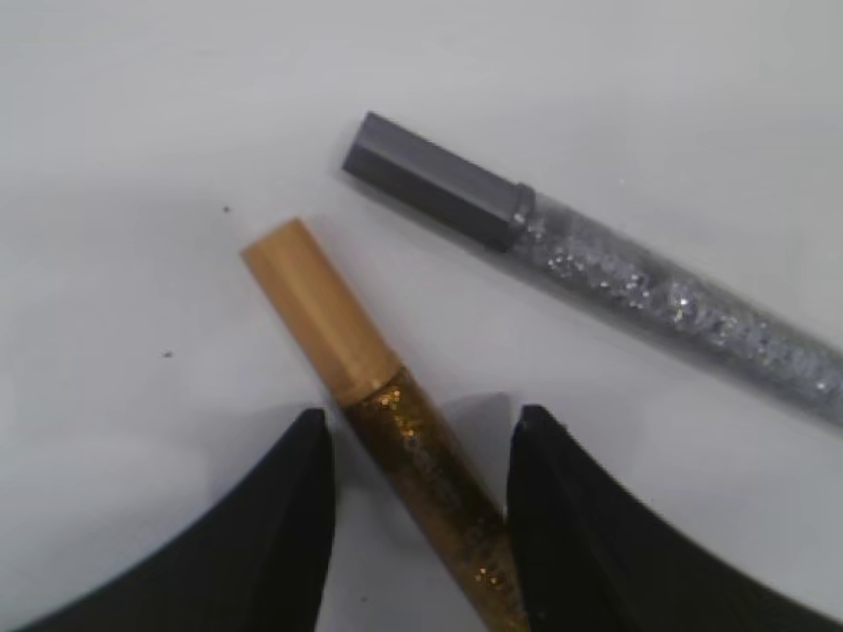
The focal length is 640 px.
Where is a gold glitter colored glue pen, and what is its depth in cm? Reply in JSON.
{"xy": [381, 408], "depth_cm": 10.9}
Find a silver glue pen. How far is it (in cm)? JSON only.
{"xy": [619, 283], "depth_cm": 11.8}
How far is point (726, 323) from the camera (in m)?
0.122
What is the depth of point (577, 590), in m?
0.078
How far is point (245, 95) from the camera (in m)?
0.117
